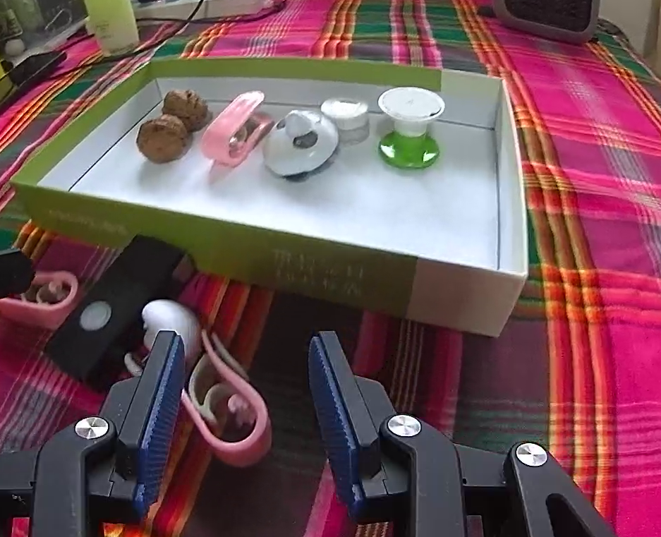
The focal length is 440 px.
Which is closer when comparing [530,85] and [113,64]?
[530,85]

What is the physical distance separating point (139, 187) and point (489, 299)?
18.8 cm

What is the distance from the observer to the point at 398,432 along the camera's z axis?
0.083 meters

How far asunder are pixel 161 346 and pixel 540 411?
0.419 ft

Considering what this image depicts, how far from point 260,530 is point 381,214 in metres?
0.142

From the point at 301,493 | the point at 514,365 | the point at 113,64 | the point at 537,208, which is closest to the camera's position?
the point at 301,493

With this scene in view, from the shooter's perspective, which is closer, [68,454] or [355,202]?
[68,454]

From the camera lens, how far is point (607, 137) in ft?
0.798

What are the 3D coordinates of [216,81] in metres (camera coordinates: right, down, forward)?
(-0.074, -0.127, 0.267)

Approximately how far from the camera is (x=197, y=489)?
12.4 cm

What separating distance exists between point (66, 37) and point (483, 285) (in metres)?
0.663

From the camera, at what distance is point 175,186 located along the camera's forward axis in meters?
0.221

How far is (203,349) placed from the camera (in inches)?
5.66

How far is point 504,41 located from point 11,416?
45.7 cm

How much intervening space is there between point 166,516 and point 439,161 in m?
0.205

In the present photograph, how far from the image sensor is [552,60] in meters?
0.326

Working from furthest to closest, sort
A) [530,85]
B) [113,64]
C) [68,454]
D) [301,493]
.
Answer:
[113,64]
[530,85]
[301,493]
[68,454]

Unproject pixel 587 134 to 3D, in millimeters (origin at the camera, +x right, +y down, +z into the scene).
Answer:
(177, -83, 245)

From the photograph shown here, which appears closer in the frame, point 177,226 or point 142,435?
point 142,435

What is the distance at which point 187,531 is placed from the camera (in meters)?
0.114

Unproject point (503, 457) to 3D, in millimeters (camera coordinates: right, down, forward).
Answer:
(39, 40, 82)

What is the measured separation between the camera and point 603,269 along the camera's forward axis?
0.572ft

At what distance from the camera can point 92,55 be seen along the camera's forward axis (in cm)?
39.7
